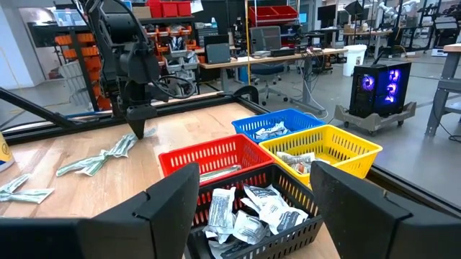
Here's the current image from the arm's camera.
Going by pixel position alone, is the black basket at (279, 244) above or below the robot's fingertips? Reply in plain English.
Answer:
The black basket at (279, 244) appears below the robot's fingertips in the image.
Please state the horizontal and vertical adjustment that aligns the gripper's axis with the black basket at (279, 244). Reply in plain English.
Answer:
You point straight at the black basket at (279, 244) after moving 3.8cm to the right and 13.6cm down.
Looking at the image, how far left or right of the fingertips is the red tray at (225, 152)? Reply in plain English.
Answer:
Measured left/right from the fingertips, the red tray at (225, 152) sits 2.2cm to the left.
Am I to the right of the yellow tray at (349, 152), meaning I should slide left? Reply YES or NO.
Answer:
NO
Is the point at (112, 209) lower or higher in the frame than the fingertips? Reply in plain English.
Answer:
In the frame, the point at (112, 209) appears lower than the fingertips.
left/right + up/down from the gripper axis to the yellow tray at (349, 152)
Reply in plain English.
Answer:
To center the yellow tray at (349, 152) on the tool axis, the gripper moves 18.6cm to the right and 11.3cm down.
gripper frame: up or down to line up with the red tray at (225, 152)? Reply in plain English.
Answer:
In the gripper frame, pointing straight at the red tray at (225, 152) requires the gripper to move down.
